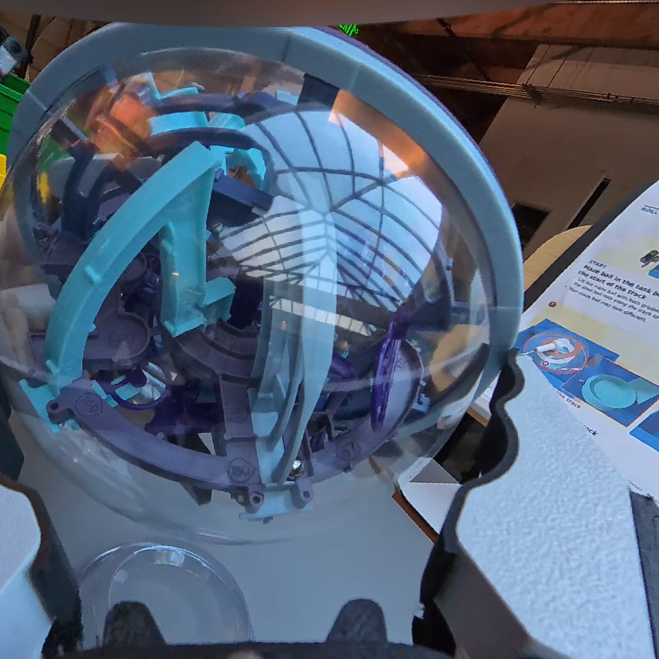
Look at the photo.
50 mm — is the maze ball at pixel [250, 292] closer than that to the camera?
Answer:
No
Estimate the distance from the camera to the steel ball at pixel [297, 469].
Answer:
~114 mm
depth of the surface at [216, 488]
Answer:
~111 mm
